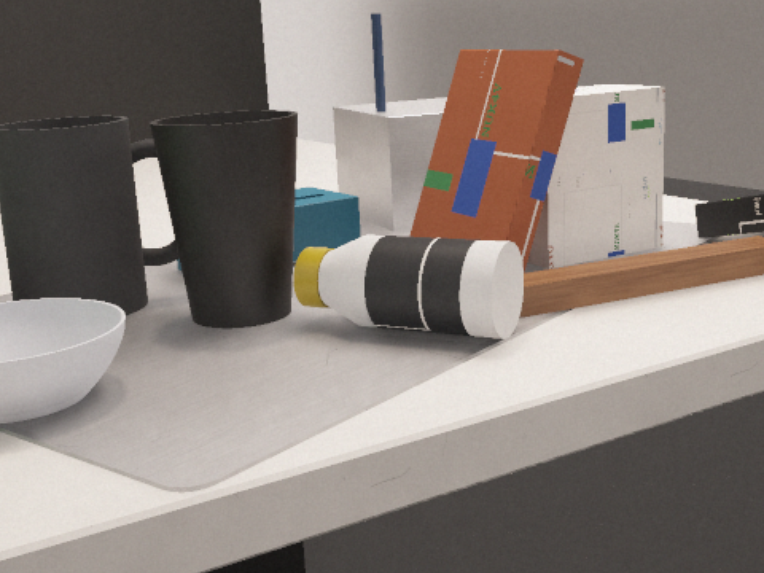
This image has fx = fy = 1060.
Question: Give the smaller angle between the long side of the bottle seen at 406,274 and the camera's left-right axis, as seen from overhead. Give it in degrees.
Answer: 26

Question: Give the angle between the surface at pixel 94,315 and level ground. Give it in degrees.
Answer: 72

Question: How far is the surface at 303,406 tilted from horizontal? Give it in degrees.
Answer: 0

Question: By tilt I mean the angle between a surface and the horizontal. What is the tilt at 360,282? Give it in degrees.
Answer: 77

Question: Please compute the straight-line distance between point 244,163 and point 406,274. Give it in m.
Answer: 0.095

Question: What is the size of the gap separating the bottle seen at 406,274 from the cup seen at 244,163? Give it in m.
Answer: 0.012

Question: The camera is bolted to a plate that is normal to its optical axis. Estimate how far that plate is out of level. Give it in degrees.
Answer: 76

